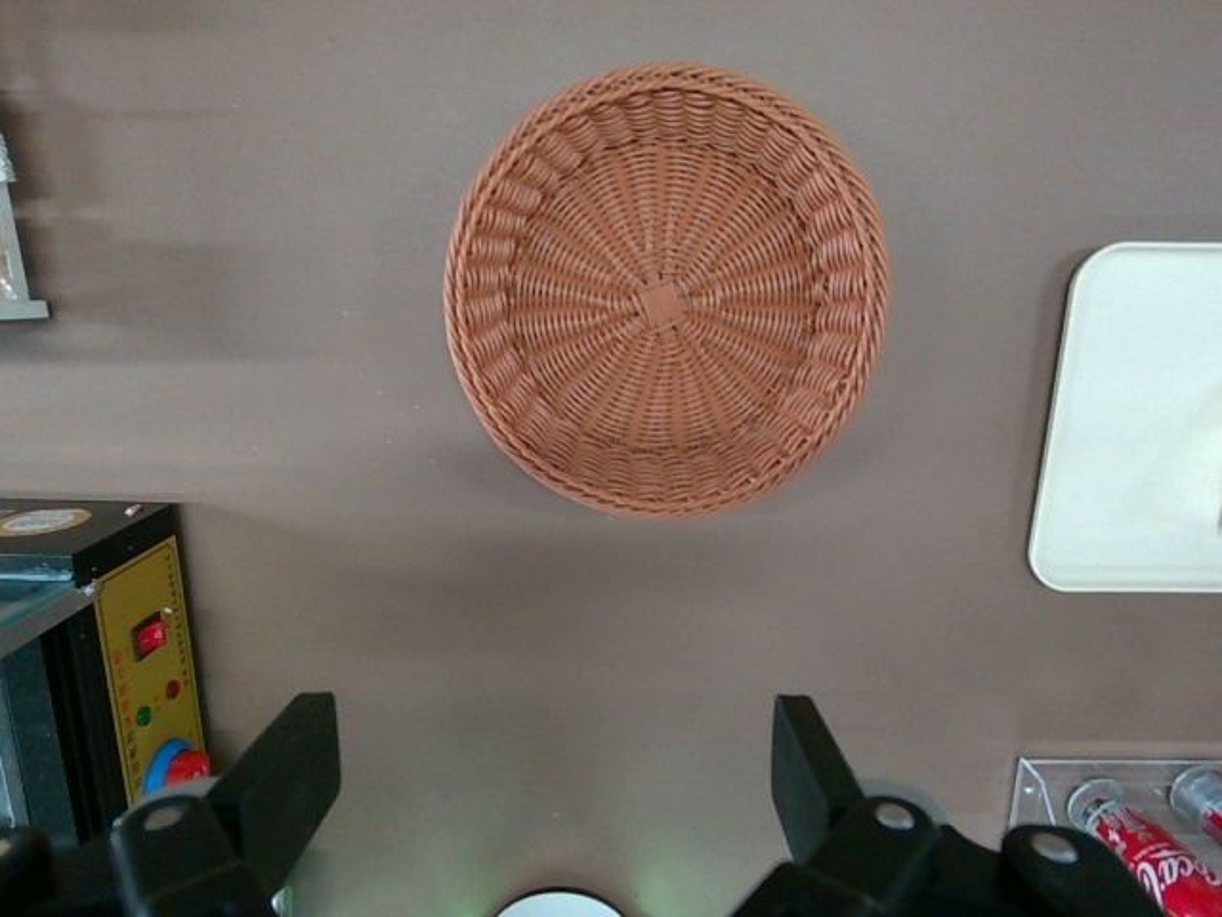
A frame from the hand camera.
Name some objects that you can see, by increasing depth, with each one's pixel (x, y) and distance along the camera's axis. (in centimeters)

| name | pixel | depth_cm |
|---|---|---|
| black and yellow machine | [100, 694] | 49.5 |
| red soda can | [1180, 885] | 52.5 |
| round wicker basket | [667, 287] | 52.6 |
| white rectangular tray | [1129, 497] | 57.7 |

